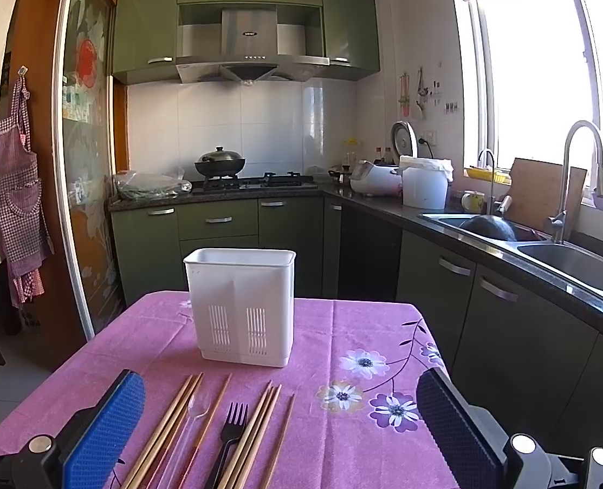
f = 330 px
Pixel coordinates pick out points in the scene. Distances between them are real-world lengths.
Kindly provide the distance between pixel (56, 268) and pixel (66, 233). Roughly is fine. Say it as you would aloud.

Eighteen centimetres.

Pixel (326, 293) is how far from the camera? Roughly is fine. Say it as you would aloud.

Two hundred eleven centimetres.

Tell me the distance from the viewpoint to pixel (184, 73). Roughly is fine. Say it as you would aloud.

One hundred eighty-five centimetres.

